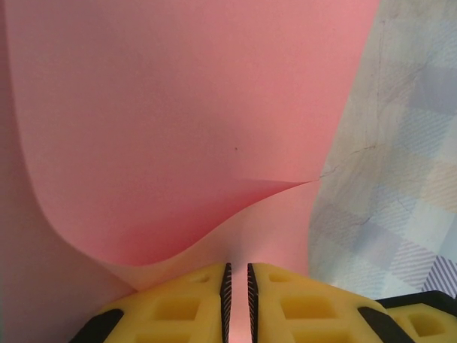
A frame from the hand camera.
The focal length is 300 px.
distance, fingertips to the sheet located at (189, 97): 0.059 metres
